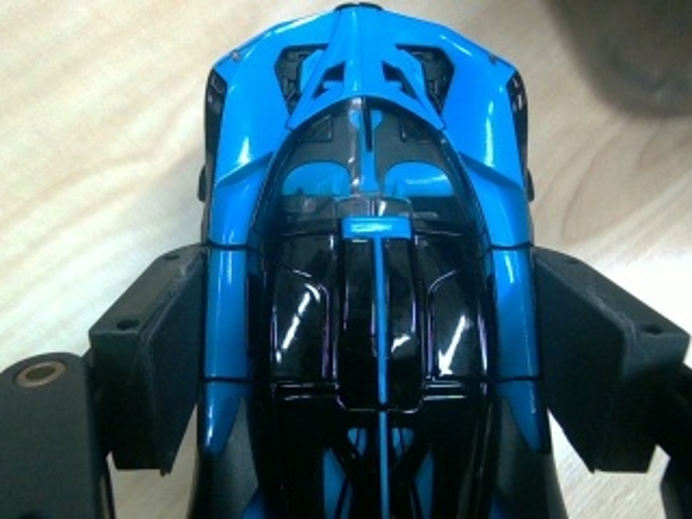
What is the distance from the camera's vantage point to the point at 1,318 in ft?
0.480

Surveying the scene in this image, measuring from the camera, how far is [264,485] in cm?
7.5

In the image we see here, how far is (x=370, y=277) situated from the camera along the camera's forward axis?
7.5cm

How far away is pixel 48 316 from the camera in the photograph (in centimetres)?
14.7

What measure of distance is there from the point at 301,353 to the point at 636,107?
0.161 m

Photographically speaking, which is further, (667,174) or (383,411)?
(667,174)

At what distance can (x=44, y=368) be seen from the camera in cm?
6.2

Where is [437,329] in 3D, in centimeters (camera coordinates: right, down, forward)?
(1.5, 1.1, 7.8)

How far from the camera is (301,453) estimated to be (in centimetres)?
7.5

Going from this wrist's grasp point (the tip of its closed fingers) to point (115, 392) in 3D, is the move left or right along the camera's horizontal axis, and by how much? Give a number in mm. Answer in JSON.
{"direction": "left", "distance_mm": 35}

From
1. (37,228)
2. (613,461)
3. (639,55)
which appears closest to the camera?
(613,461)

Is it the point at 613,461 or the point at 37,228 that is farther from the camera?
the point at 37,228

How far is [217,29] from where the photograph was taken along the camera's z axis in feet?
0.574

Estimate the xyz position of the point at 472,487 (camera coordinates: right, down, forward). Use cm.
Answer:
(2.0, 3.7, 7.6)

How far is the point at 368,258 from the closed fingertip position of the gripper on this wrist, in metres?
0.039

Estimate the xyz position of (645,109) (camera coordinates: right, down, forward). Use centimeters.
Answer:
(10.6, -5.3, 17.1)

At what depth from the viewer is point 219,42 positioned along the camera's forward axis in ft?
0.570

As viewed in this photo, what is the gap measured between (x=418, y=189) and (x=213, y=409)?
5.1cm

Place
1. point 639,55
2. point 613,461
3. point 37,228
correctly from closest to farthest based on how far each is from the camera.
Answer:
point 613,461 < point 37,228 < point 639,55

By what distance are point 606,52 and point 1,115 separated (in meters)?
0.223

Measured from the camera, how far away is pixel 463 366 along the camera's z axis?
0.077 metres

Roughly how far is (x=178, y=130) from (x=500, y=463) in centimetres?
14.5

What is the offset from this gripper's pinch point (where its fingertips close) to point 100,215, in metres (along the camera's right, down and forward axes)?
(-0.087, -0.023, 0.042)

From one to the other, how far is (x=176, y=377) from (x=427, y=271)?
0.043m

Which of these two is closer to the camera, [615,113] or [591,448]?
[591,448]

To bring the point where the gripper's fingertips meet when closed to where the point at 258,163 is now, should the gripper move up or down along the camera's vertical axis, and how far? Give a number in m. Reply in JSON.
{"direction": "up", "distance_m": 0.024}

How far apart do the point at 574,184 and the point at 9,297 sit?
0.192 meters
